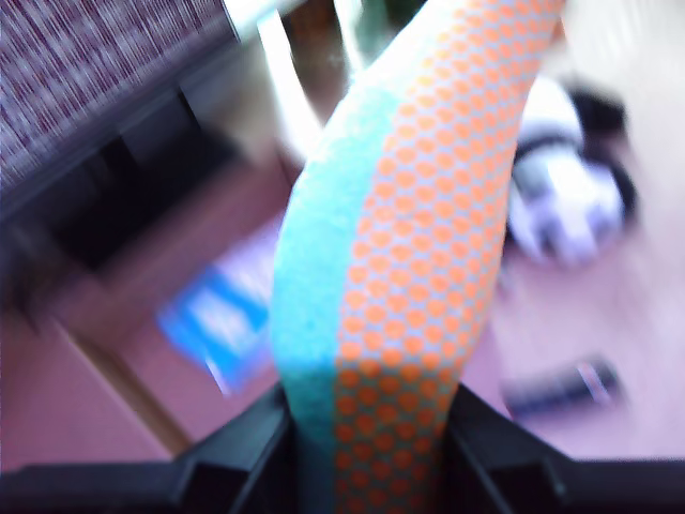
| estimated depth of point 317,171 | 9.9 centimeters |
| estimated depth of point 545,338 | 33.4 centimeters |
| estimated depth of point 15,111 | 30.6 centimeters |
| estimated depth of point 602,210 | 34.4 centimeters |
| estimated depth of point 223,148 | 51.6 centimeters |
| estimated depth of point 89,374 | 34.6 centimeters |
